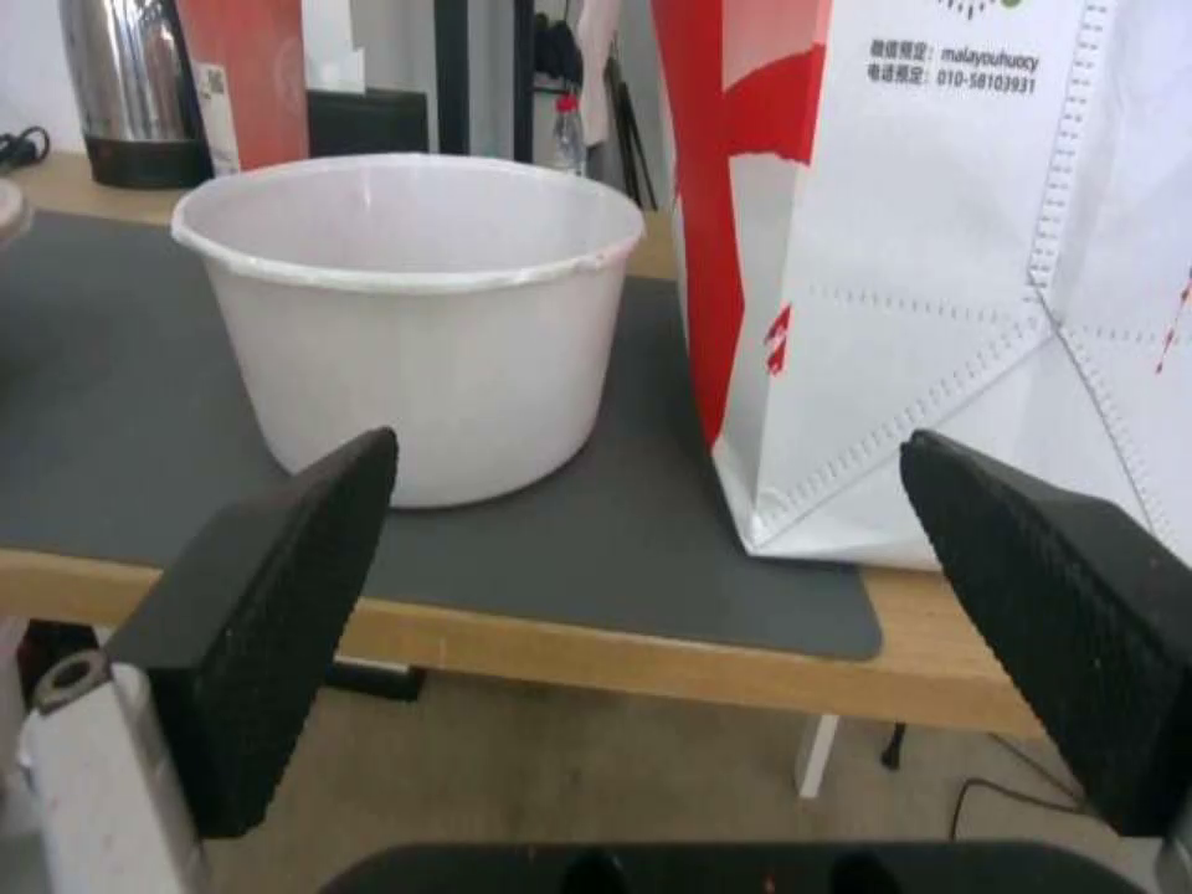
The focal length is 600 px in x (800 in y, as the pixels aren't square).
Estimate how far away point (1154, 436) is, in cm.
28.3
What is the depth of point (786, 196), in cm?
27.1
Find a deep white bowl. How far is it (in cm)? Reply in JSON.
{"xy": [411, 309], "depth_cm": 26.4}
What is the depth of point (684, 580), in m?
0.31
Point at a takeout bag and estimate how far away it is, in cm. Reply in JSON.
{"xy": [944, 276], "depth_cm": 27.1}
